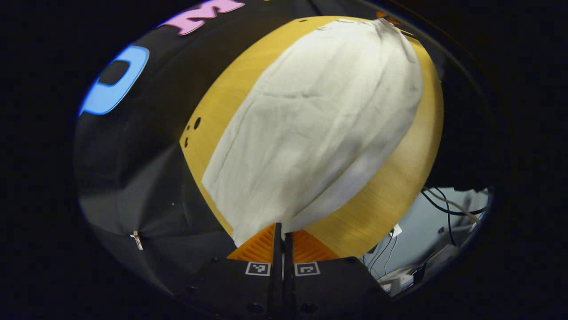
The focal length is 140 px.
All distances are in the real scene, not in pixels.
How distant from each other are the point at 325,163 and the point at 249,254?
0.129 metres

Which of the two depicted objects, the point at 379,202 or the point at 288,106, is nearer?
the point at 379,202

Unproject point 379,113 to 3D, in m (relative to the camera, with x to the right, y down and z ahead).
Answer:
(0.113, -0.066, 0.131)

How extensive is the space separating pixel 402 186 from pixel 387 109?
0.103 metres

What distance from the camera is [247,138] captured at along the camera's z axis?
266mm

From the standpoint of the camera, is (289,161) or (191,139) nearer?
(289,161)

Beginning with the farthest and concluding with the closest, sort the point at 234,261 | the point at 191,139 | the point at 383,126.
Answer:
1. the point at 191,139
2. the point at 383,126
3. the point at 234,261

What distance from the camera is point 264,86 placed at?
0.911 ft

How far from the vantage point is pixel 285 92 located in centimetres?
23.7

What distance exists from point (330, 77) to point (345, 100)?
68mm

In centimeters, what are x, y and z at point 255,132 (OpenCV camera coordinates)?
(-5.4, -6.3, 25.7)

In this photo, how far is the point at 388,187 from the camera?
12.8cm

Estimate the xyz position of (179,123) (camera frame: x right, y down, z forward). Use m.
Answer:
(-0.495, -0.210, 0.515)

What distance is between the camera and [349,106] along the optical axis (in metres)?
0.158

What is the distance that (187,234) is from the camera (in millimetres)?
423

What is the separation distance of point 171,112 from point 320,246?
2.266ft

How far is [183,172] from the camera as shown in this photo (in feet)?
1.923

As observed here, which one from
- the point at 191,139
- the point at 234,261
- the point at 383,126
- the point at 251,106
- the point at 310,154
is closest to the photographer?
the point at 234,261

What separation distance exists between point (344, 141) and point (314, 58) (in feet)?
0.752

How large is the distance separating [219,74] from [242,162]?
56.7 cm

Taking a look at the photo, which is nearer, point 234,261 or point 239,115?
point 234,261

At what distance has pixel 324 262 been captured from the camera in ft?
0.201

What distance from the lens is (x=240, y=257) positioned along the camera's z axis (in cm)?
7.3
